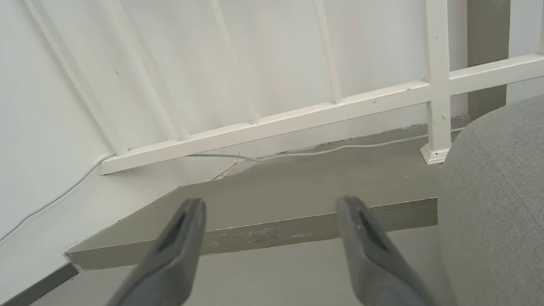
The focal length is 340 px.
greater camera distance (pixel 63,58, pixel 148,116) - pixel 148,116
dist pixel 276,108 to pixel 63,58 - 57.4cm
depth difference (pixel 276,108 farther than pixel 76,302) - 22.9cm
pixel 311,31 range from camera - 92.5cm
